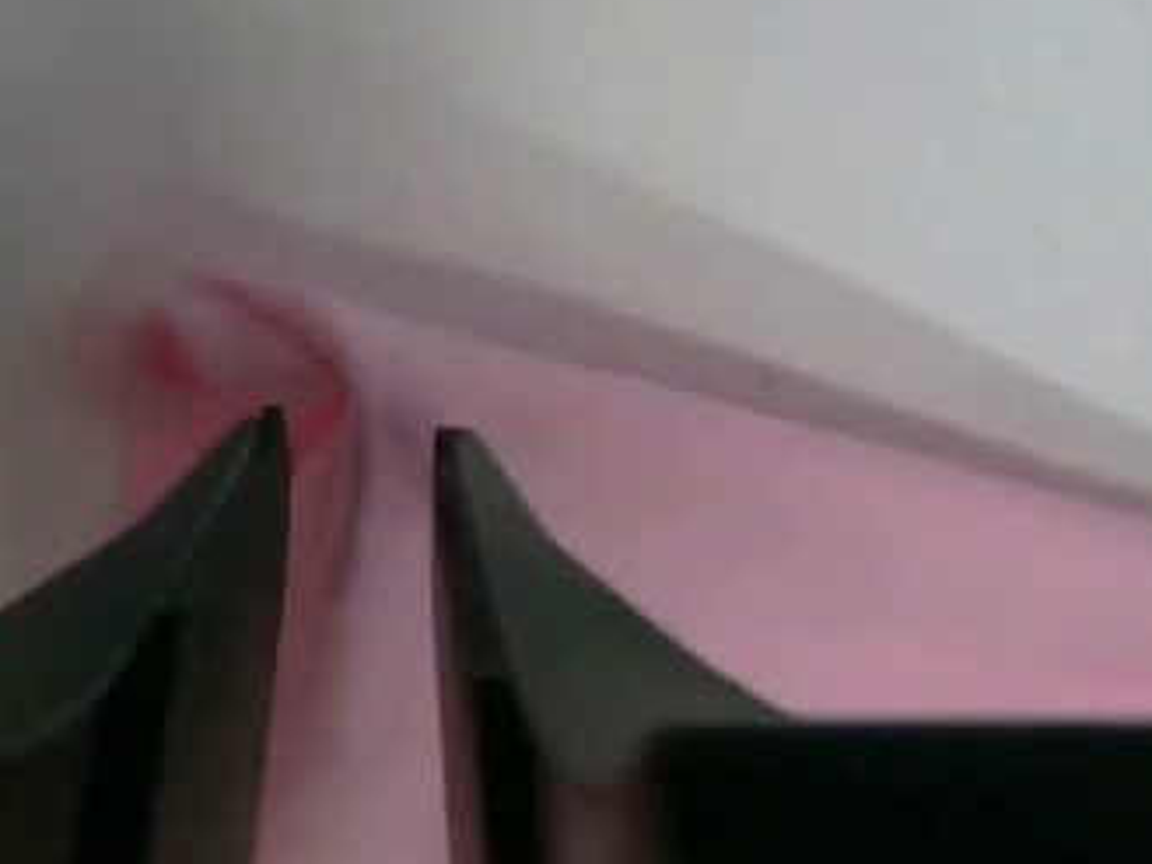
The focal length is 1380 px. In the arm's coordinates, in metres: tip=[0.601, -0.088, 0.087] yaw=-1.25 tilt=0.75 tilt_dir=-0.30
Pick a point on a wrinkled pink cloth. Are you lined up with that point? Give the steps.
Wrinkled pink cloth: at (856, 578)
Where the gripper would land, going straight down: (171, 297)
Error right in the picture ≈ 0.141 m
Error up in the picture ≈ -0.079 m
Picture right, in the arm's axes = (cos(yaw), sin(yaw)) = (cos(-1.25), sin(-1.25)) = (0.315, -0.949)
Picture up, in the arm's axes = (-sin(yaw), cos(yaw)) = (0.949, 0.315)
Move = error right * picture right + error up * picture up = 0.141 * (0.315, -0.949) + (-0.079) * (0.949, 0.315) = (-0.031, -0.159) m
Goal = tip + move = (0.601, -0.088) + (-0.031, -0.159) = (0.570, -0.247) m
Distance to move = sqrt((-0.031)^2 + (-0.159)^2) = 0.162 m
Lined up (within 0.02 m)? 0.162 >= 0.02, so no
